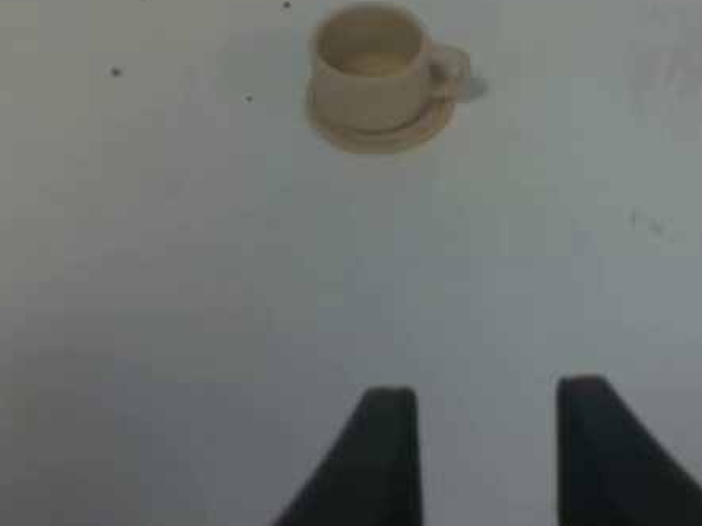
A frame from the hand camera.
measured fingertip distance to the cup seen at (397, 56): 36.4 cm
